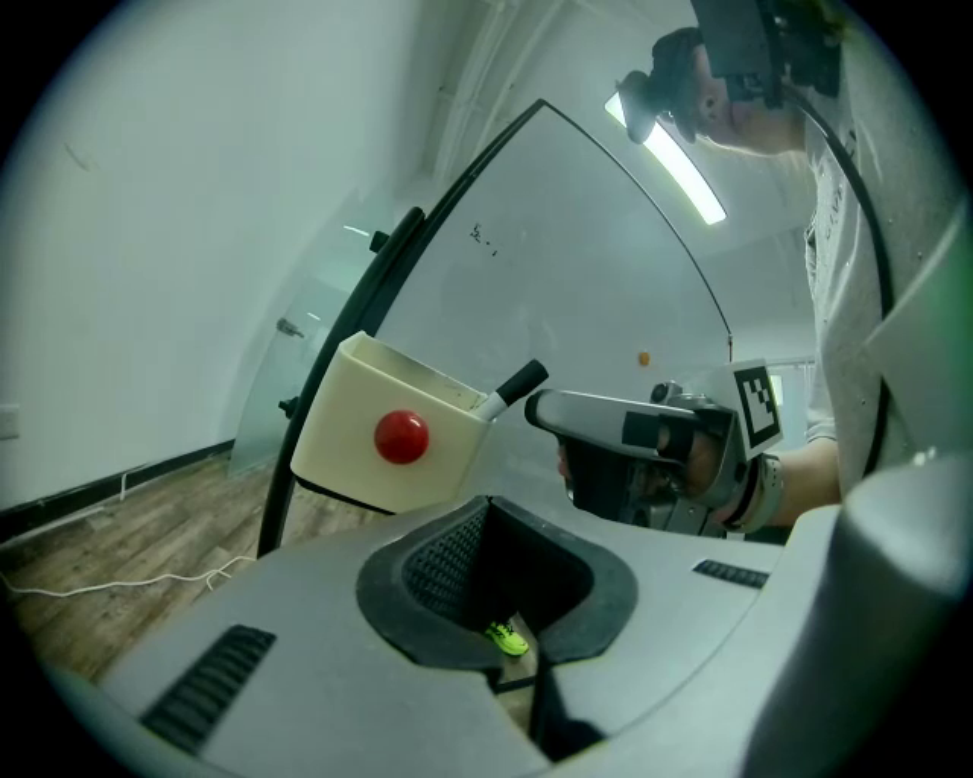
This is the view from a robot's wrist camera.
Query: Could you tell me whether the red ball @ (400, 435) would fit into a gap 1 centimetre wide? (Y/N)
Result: N
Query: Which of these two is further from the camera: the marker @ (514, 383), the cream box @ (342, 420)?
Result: marker
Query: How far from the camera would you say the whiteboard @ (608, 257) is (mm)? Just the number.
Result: 379
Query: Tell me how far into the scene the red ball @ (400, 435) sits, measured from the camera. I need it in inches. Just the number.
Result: 4.7
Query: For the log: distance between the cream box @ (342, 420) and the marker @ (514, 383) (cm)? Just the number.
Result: 11.8
